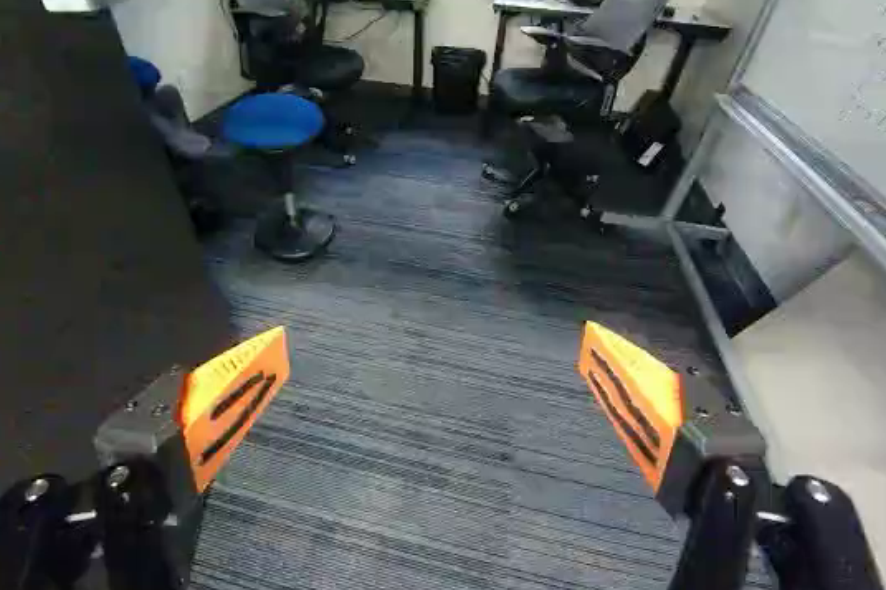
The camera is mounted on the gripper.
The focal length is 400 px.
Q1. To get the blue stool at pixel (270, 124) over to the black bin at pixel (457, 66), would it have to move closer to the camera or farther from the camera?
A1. Farther

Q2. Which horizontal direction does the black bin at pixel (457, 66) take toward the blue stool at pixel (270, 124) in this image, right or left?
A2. Left

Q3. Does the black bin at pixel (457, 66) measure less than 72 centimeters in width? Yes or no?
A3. Yes

